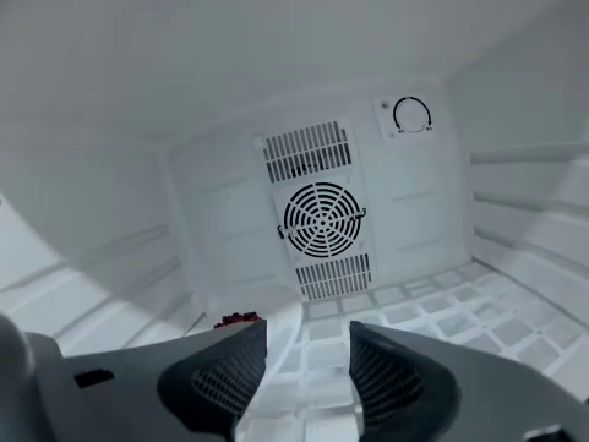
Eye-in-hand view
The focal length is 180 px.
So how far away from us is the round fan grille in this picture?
I'd say 19cm.
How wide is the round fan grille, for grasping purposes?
Probably around 8cm.
